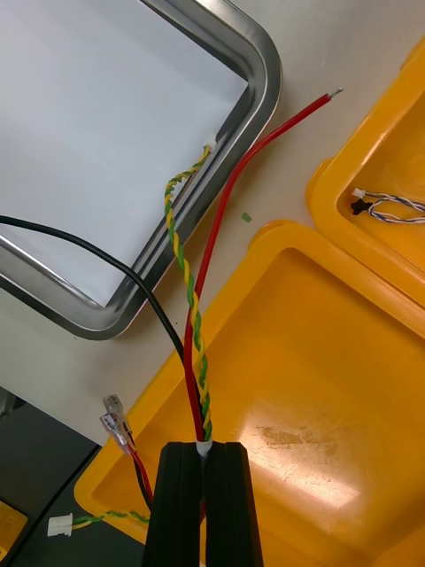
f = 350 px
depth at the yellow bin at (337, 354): 303 mm
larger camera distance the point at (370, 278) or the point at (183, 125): the point at (183, 125)
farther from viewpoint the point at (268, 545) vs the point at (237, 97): the point at (268, 545)
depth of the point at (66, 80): 254 mm
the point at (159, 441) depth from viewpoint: 355 mm
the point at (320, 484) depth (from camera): 350 mm
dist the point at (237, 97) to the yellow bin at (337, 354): 222 mm
